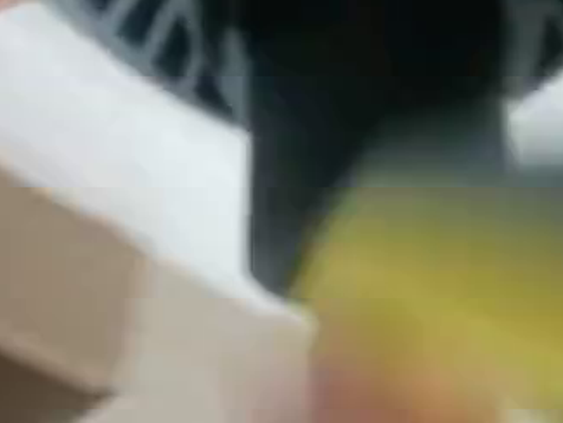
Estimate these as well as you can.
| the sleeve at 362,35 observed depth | 13 cm |
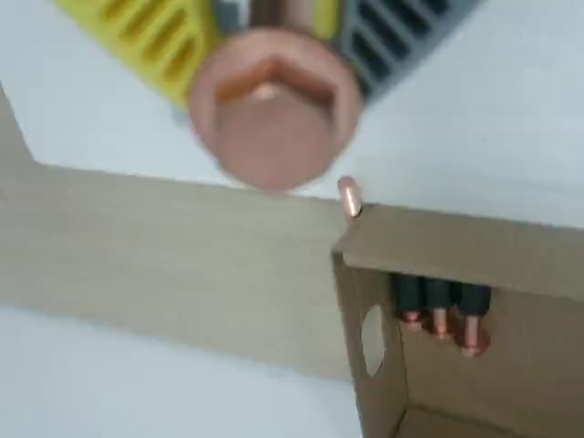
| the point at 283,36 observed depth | 8 cm |
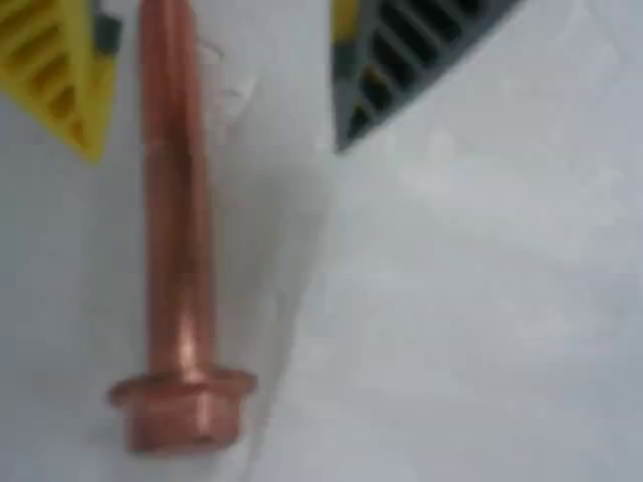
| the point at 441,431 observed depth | 17 cm |
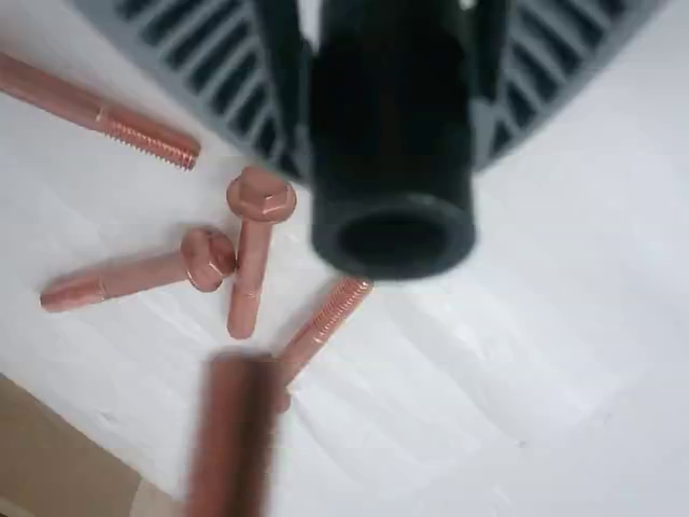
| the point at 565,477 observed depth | 22 cm |
